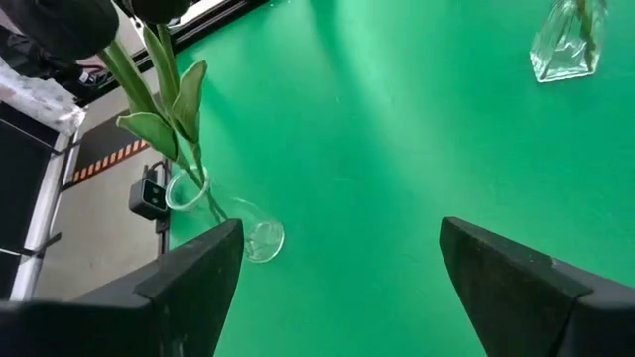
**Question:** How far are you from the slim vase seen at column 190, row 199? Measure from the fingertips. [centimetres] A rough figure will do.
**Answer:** 22 cm.

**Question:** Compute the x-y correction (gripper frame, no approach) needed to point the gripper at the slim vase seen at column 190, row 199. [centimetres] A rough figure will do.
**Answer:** Left by 13 cm and down by 7 cm.

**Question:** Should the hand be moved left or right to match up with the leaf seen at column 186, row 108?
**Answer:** Left.

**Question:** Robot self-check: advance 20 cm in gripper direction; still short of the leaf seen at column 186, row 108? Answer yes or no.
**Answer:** No.

